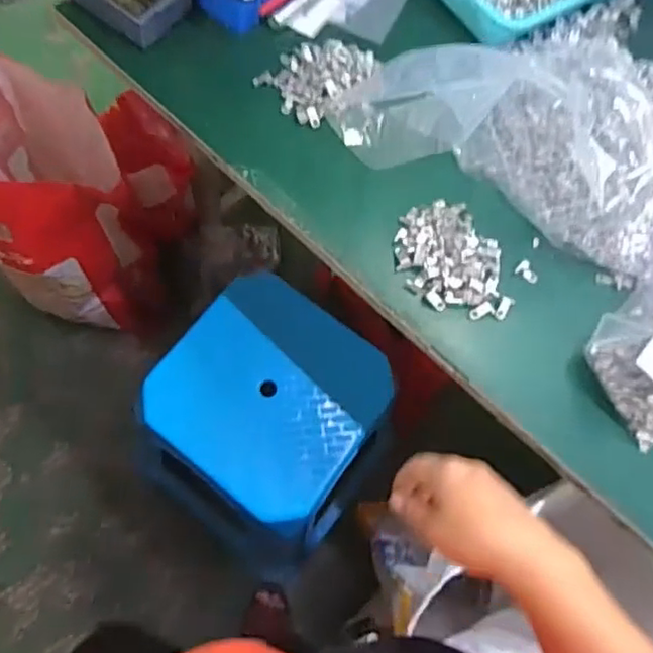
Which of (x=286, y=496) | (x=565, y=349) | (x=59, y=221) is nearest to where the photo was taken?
(x=565, y=349)

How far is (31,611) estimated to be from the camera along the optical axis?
1.156m

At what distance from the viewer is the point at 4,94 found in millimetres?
933

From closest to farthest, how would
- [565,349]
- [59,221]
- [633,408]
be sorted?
[633,408]
[565,349]
[59,221]

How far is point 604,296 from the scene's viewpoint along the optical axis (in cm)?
68.6

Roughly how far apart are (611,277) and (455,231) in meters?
0.165

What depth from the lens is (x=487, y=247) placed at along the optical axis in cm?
67.0

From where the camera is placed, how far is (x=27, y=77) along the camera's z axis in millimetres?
899

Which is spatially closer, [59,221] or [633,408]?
[633,408]

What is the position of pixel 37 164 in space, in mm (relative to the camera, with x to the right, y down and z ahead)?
(-540, -304, 1073)

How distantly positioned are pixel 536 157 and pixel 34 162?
2.825 ft

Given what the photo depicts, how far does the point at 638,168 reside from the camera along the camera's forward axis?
2.139ft

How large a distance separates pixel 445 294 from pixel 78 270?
2.360 feet

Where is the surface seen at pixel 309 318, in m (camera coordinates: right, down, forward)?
(-0.030, -0.015, 0.906)

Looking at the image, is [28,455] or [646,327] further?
[28,455]

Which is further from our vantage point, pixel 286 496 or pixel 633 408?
pixel 286 496

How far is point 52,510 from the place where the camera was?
1.214 m

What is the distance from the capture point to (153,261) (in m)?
1.227

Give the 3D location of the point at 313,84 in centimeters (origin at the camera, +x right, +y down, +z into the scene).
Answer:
(-1.8, -28.7, 71.0)

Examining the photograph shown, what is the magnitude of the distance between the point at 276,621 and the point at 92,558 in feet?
1.246

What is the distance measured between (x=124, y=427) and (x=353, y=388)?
622mm

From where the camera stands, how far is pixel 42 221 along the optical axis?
88.9 centimetres

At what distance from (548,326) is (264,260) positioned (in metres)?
0.758
